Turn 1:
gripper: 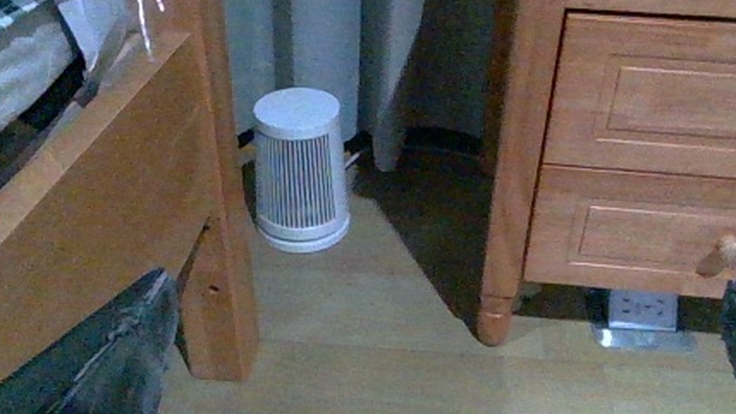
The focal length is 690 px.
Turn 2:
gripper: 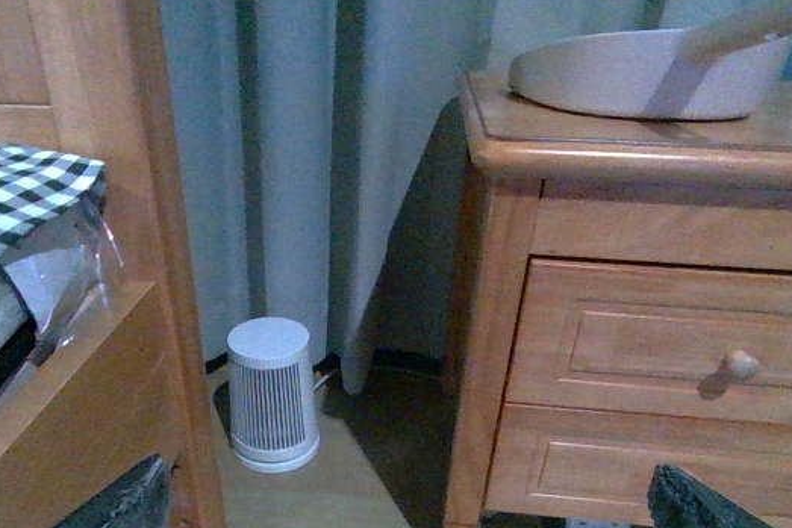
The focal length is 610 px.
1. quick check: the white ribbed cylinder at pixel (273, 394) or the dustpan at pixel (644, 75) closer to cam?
The dustpan
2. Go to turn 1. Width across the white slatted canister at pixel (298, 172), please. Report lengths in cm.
~11.7 cm
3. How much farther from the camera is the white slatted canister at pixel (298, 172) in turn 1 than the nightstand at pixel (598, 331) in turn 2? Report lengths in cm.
38.3 cm
